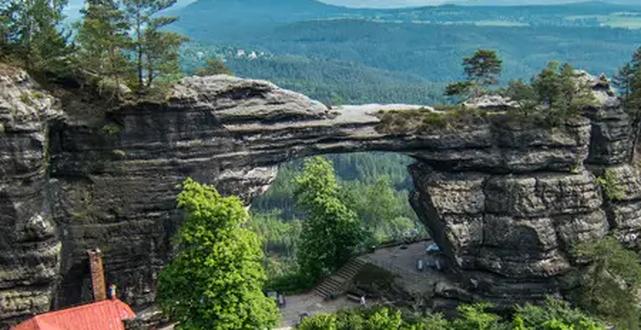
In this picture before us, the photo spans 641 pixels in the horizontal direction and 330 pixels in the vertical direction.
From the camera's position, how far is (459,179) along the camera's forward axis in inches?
1468

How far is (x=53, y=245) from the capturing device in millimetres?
30854

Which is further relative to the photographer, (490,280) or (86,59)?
(490,280)

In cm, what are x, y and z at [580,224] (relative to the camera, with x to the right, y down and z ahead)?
(1590, 362, 3656)

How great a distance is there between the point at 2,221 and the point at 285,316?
1670 cm

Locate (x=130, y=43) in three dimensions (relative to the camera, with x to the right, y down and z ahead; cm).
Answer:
(-973, -622, 3106)

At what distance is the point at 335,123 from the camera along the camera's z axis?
3564 centimetres

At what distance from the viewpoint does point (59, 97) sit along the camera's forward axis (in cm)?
3206

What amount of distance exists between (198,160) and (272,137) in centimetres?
447

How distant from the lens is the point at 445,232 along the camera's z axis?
37.1 m

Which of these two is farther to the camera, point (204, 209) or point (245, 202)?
point (245, 202)

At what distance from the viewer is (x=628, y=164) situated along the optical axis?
127ft

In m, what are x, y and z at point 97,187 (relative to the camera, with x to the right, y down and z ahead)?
(-12.03, 1.20, 32.55)

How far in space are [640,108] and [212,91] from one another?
26.5 metres

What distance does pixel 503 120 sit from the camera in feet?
121

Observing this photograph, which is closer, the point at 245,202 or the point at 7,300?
the point at 7,300

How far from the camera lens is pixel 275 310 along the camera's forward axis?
2863 cm

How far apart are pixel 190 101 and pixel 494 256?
20.4 meters

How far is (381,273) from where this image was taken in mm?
40149

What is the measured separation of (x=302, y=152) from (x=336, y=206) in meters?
8.07

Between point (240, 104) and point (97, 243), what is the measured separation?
36.1 feet
